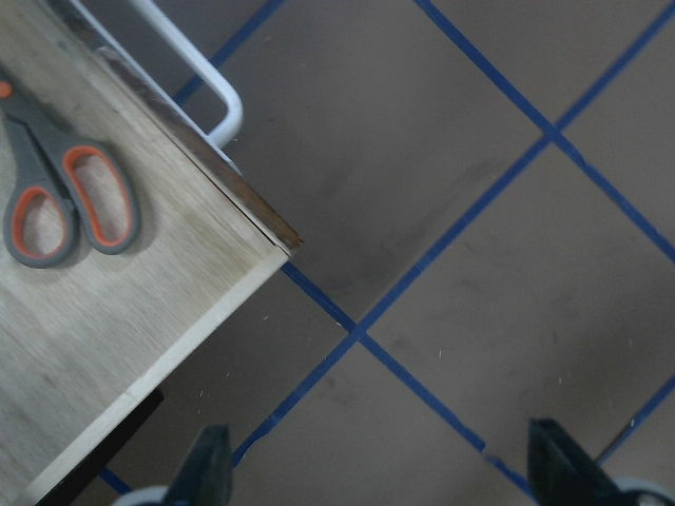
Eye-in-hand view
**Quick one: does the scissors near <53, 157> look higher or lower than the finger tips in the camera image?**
Higher.

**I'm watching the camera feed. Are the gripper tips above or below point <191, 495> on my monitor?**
Above.

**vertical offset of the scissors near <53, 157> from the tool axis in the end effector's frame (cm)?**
Up by 10.2 cm.

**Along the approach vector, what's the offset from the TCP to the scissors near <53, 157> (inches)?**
5.5 in.

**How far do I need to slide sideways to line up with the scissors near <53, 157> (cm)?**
Left by 18.3 cm.

